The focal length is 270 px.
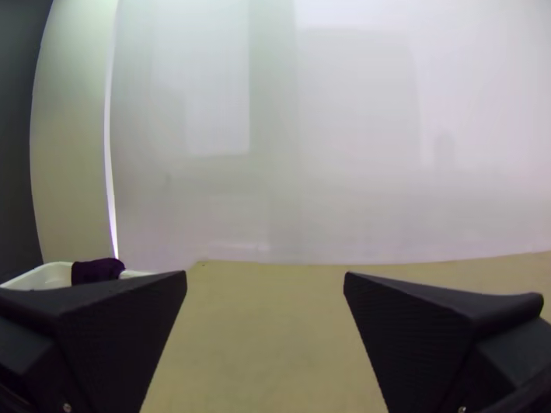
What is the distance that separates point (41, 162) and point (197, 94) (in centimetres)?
76.1

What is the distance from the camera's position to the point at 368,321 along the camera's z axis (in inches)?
3.39

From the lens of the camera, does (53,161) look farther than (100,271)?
Yes

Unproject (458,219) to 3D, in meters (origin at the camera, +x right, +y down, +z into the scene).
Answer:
(0.506, 0.033, 0.618)

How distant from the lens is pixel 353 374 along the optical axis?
0.216 meters

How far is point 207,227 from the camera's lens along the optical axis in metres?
0.708

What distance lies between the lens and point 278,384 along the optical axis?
8.26 inches

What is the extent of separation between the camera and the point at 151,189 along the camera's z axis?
710 mm

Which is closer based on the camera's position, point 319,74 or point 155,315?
point 155,315

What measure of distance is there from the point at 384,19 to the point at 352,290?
2.442 ft

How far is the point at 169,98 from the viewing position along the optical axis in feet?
2.147

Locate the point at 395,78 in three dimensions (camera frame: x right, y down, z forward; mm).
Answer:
(307, -326, 578)

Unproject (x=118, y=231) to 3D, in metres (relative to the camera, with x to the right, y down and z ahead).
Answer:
(-0.503, 0.080, 0.754)

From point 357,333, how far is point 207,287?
0.239 m

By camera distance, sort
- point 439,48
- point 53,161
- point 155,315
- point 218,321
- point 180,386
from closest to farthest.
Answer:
point 155,315, point 180,386, point 218,321, point 439,48, point 53,161

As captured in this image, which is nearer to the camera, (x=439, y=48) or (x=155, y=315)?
(x=155, y=315)

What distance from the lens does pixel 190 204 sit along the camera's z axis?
2.303ft

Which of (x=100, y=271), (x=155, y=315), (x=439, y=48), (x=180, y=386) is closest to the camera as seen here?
(x=155, y=315)

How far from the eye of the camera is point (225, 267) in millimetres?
484

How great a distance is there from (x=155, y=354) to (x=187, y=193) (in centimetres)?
65.9

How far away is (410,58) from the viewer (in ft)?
1.837

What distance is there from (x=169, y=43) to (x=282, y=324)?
0.757 meters

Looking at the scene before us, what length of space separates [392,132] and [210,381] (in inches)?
24.97
